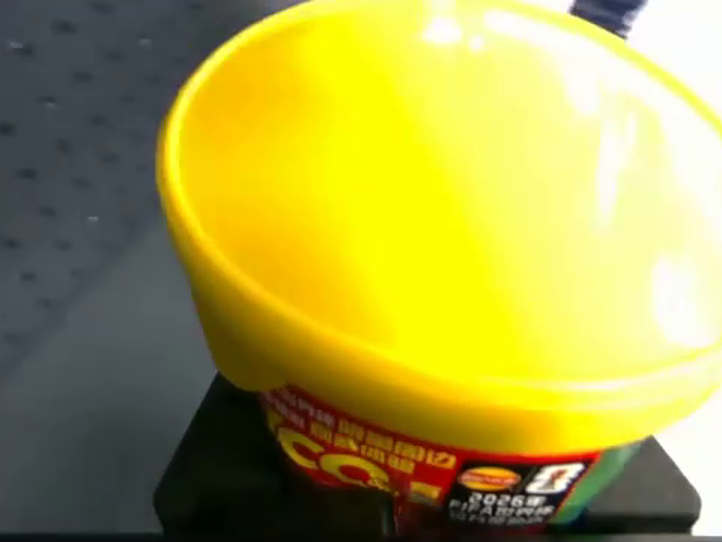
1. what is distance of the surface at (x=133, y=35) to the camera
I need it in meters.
0.276 m
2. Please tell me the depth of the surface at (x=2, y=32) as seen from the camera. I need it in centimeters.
20.6 cm
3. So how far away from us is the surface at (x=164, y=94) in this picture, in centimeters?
31.7 cm
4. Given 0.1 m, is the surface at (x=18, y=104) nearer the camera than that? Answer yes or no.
no
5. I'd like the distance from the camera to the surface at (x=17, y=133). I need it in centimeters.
22.9 cm
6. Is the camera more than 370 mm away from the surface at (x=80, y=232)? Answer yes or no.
no
